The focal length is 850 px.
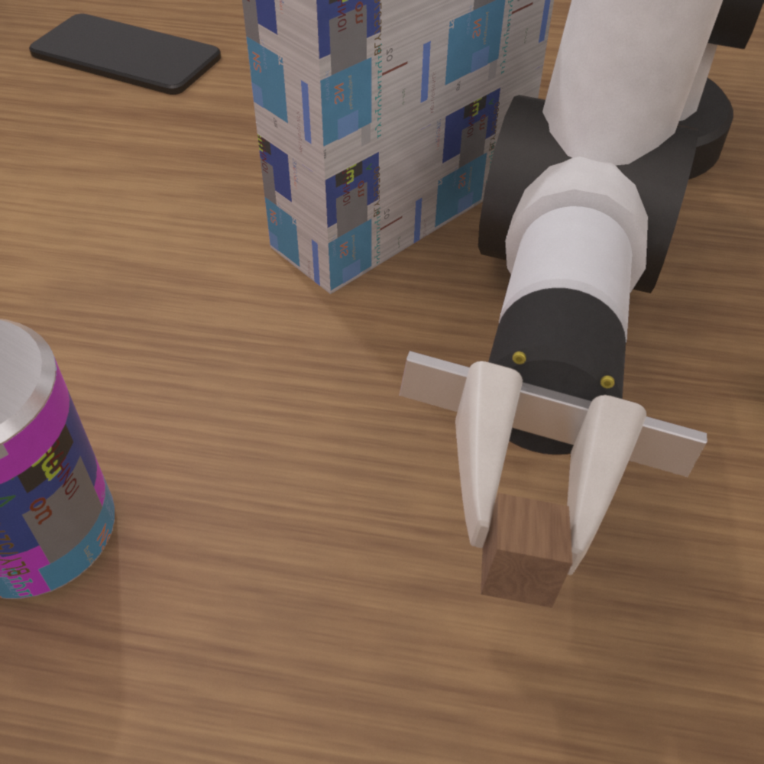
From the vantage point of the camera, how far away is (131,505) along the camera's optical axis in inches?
16.33

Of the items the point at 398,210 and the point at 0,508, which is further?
the point at 398,210

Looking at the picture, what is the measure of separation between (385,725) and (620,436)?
153 mm

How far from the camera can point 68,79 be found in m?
0.673

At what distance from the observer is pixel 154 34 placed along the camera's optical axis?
0.705 metres

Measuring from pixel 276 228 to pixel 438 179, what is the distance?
0.341 ft

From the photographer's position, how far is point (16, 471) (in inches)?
12.63

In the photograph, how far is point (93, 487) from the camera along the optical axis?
0.373 metres

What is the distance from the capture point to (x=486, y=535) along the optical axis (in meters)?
0.280

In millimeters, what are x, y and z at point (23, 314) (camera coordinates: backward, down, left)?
(-501, -40, 211)

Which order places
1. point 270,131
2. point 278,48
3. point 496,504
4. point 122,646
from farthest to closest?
point 270,131 → point 278,48 → point 122,646 → point 496,504

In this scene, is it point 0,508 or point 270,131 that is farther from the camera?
point 270,131

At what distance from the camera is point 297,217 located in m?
0.494

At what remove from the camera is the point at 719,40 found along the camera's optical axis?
0.526m

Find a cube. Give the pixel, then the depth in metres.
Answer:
(526, 551), 0.264 metres

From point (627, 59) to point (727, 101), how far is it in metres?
0.233

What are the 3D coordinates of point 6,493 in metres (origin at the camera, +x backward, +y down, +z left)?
(-0.325, 0.043, 0.143)

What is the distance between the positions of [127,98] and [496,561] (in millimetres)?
529
